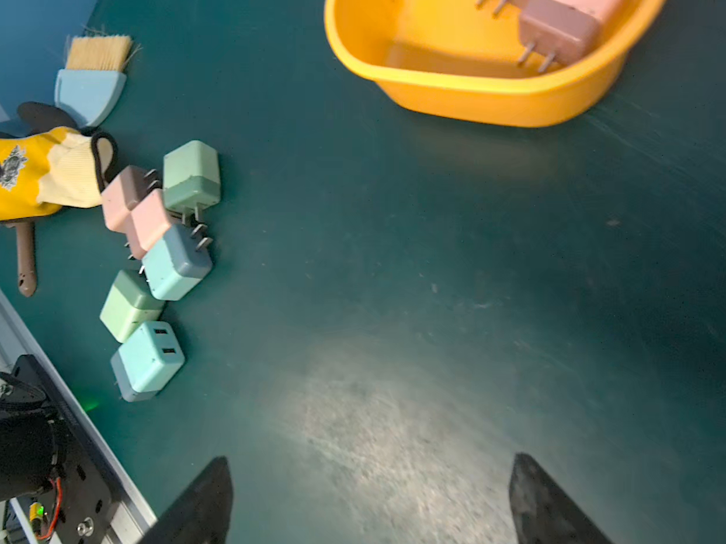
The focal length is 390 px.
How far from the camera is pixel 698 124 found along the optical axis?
196 millimetres

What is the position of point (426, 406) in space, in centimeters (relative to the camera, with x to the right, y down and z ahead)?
(3.7, 7.3, 23.3)

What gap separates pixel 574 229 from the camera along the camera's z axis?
0.699 ft

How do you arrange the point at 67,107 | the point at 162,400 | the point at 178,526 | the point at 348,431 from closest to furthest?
the point at 178,526 → the point at 348,431 → the point at 162,400 → the point at 67,107

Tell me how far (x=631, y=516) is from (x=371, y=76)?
0.24 meters

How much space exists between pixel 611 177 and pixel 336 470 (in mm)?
225

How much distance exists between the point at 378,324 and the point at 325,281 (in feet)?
0.16

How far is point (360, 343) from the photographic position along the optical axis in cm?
25.7

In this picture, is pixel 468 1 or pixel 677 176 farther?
pixel 468 1

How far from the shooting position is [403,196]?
259 millimetres

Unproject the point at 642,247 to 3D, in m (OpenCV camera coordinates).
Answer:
(0.140, -0.011, 0.199)

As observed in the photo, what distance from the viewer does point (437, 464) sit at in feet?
0.74

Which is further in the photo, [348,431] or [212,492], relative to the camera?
[348,431]

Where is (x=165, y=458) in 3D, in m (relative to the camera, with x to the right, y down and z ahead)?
(-0.157, 0.138, 0.313)

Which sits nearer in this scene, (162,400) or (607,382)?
(607,382)

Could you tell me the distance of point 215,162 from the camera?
33.0cm

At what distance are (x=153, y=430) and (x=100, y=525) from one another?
82mm

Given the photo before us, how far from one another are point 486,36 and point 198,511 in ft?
0.90

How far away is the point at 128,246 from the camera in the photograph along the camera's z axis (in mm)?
368

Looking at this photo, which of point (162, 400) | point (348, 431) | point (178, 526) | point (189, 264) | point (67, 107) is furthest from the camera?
point (67, 107)

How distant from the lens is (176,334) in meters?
0.33

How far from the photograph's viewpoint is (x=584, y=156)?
0.22m

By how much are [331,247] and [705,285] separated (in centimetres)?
20.6
